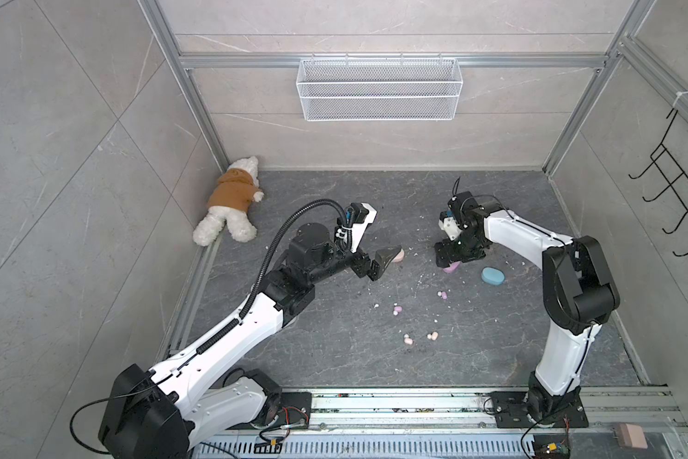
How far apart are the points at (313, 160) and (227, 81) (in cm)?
37.8
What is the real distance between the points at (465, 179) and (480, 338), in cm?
56.0
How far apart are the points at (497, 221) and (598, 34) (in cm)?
65.0
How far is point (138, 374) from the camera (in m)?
0.415
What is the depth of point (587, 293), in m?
0.517
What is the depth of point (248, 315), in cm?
51.3
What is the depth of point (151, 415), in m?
0.386
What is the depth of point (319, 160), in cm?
124.5
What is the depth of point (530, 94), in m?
1.040
